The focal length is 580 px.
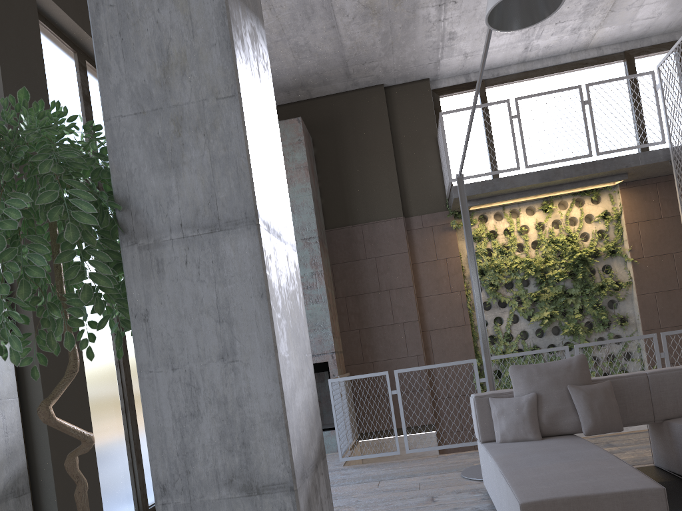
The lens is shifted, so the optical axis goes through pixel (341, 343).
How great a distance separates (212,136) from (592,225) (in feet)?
26.0

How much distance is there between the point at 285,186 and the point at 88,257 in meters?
0.70

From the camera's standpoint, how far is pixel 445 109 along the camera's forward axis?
868 cm

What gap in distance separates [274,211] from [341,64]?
6896mm

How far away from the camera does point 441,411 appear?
8.49 metres

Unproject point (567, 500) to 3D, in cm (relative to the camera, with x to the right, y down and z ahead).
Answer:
(105, 73, 271)

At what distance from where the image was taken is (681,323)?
803cm

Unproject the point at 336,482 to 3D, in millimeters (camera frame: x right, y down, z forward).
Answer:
(-50, 1391, 5828)

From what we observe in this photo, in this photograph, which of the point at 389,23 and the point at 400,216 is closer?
the point at 389,23

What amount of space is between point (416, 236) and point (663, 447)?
505 cm

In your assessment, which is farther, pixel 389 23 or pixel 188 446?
pixel 389 23

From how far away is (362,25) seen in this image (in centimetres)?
698

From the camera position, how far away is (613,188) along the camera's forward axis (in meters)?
8.34

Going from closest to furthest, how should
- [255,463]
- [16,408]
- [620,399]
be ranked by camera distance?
[255,463] → [16,408] → [620,399]

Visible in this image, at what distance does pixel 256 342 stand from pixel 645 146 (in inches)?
294

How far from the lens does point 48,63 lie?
468 cm

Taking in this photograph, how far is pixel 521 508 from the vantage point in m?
2.74

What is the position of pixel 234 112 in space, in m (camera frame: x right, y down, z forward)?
(-0.29, -0.63, 1.60)

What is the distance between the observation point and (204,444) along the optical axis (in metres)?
1.60

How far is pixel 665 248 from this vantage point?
8.07 meters

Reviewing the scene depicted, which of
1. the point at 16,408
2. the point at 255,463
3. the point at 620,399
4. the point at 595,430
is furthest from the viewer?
the point at 620,399

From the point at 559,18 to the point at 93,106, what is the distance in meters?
5.83

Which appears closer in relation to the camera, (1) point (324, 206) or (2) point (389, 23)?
(2) point (389, 23)
